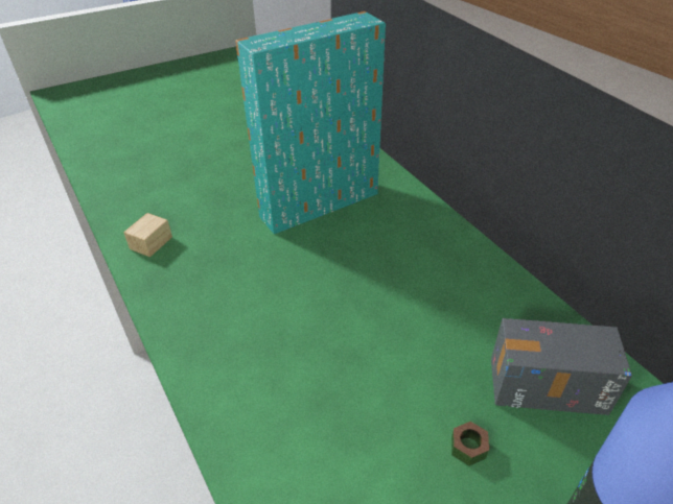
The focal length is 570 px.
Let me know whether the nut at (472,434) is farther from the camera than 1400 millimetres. No.
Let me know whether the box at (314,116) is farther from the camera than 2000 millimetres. No.
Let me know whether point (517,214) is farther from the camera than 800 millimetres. Yes.
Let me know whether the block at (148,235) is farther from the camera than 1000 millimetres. No.
